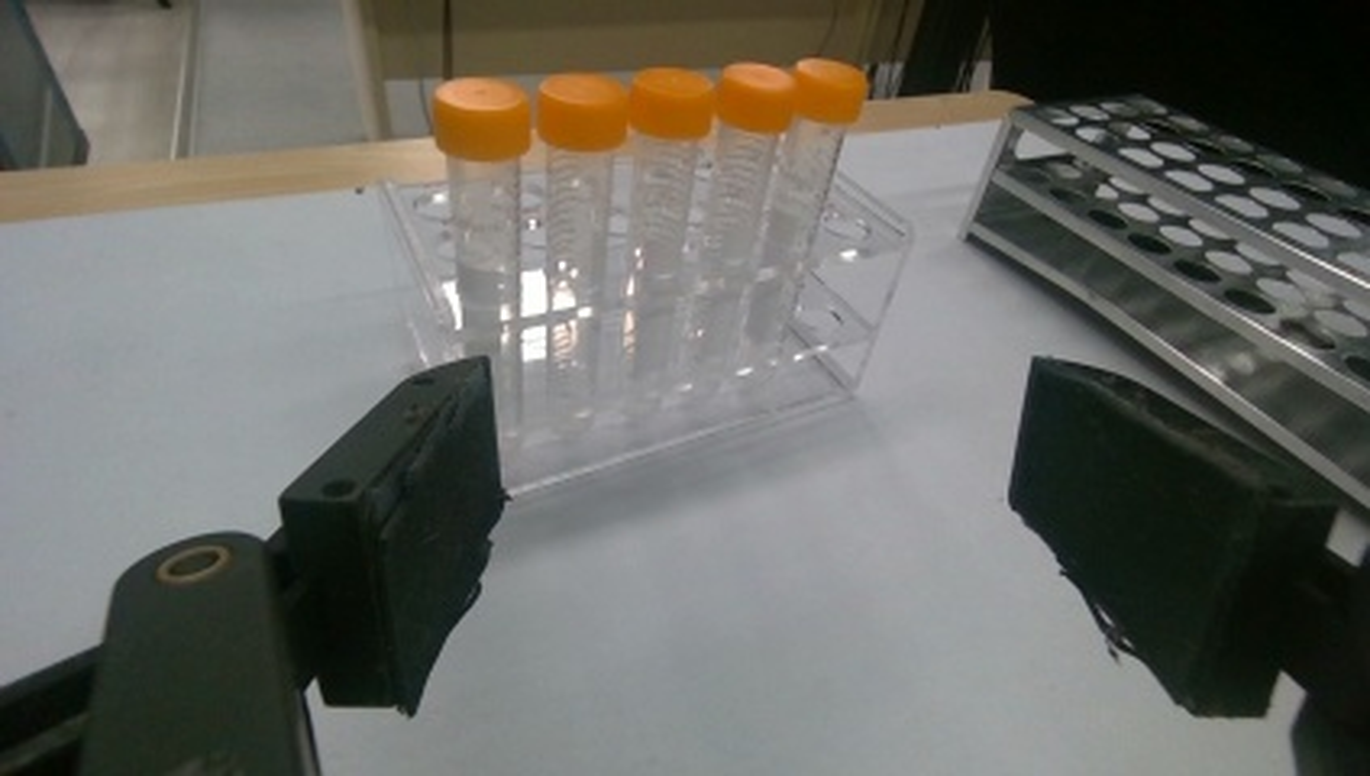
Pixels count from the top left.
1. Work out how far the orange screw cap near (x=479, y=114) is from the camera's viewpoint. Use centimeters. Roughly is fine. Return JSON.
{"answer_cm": 14}
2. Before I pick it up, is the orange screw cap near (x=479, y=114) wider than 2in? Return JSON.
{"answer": false}
